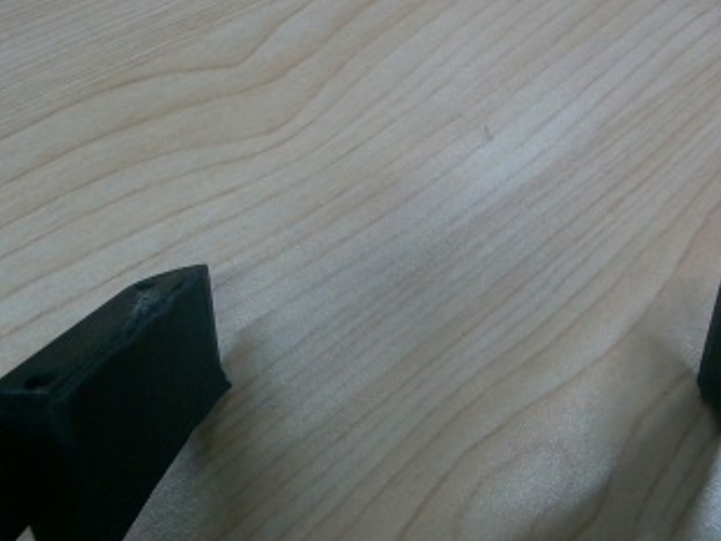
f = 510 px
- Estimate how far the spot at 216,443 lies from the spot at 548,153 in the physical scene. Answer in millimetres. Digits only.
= 94
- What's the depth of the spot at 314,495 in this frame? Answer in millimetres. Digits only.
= 89
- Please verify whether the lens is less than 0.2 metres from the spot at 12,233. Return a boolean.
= True
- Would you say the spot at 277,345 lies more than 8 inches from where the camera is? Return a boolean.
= False
